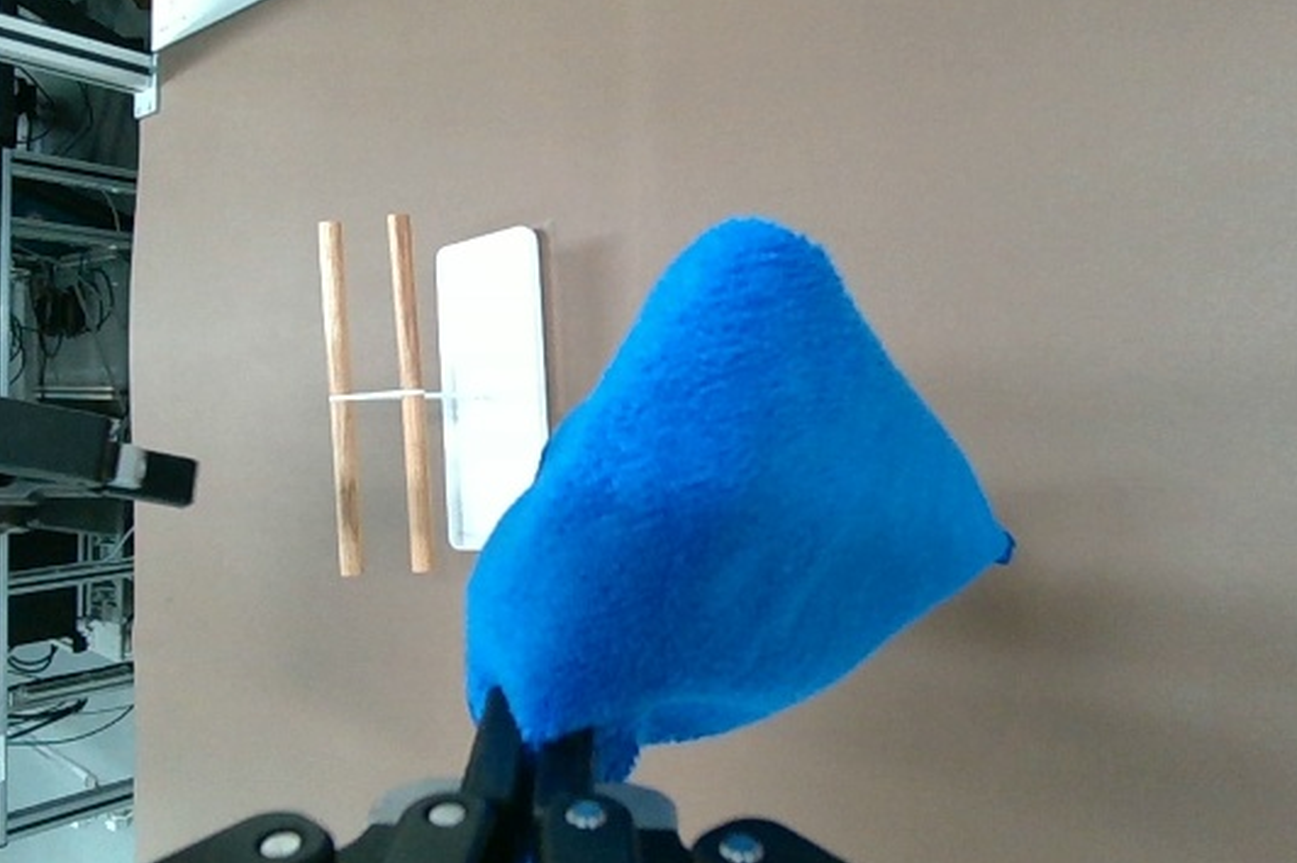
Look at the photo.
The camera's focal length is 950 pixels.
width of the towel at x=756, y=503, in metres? About 0.081 metres
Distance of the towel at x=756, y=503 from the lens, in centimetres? About 13.8 centimetres
